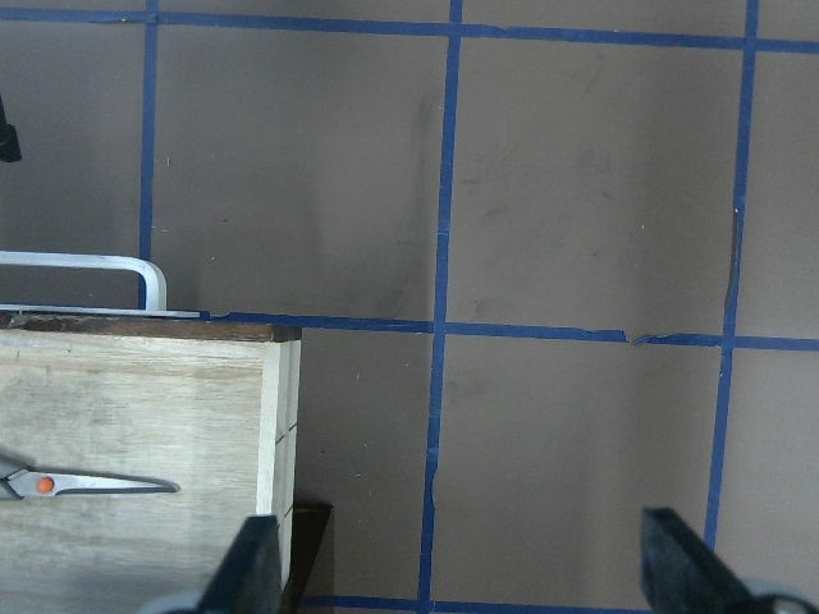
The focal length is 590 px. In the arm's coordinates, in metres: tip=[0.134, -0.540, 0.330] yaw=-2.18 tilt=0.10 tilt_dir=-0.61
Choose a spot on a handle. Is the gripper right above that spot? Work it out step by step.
Handle: at (18, 259)
Where the gripper would land: (431, 376)
Error right in the picture ≈ -0.239 m
Error up in the picture ≈ 0.093 m
Picture right, in the arm's axes = (cos(yaw), sin(yaw)) = (cos(-2.18), sin(-2.18)) = (-0.572, -0.820)
Picture up, in the arm's axes = (-sin(yaw), cos(yaw)) = (0.820, -0.572)
Move = error right × picture right + error up × picture up = -0.239 × (-0.572, -0.820) + 0.093 × (0.820, -0.572) = (0.213, 0.143) m
Goal = tip + move = (0.134, -0.540) + (0.213, 0.143) = (0.347, -0.397) m
Distance to move = √(0.213² + 0.143²) = 0.257 m
Lined up (within 0.02 m)? 0.257 ≥ 0.02, so no
